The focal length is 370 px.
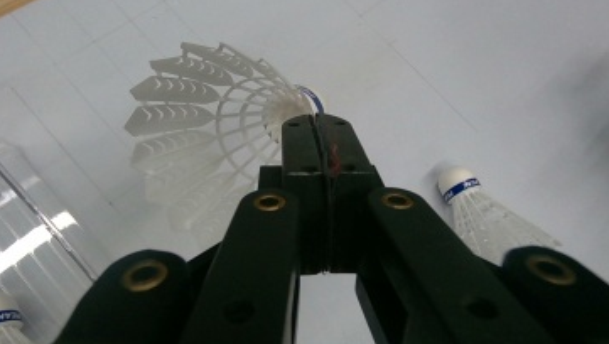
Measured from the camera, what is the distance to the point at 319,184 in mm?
90

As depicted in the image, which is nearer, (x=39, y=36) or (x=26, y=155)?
(x=26, y=155)

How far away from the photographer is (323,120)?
12.8 centimetres

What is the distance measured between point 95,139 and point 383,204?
0.717ft

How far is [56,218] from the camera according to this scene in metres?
0.216

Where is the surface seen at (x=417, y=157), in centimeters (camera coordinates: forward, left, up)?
(28.1, -8.6, 1.1)

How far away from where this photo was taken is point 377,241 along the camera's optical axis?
0.076 m

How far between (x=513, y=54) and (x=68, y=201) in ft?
1.221

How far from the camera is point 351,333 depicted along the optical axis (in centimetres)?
23.5

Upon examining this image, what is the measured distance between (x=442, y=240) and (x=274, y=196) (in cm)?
3.6

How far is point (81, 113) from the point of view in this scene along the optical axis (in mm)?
236

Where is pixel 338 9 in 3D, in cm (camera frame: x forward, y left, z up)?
(30.4, -2.8, 13.6)

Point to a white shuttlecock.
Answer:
(206, 125)

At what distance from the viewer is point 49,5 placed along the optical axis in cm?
25.1

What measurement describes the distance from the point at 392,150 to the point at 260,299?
0.779 feet

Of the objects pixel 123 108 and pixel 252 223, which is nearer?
pixel 252 223

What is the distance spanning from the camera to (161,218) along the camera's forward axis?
0.229 metres

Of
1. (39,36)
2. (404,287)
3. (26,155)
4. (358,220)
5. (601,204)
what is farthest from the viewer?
(601,204)
